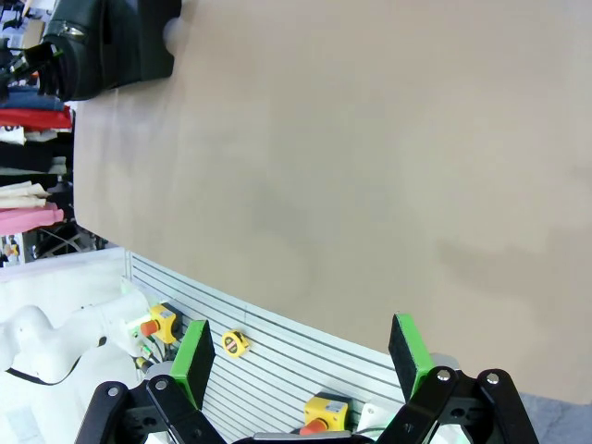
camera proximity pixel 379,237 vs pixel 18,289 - pixel 379,237
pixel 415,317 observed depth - 34.1 cm
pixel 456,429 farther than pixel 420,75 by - 13.2 cm
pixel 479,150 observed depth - 28.4 cm
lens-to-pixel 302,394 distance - 62.3 cm
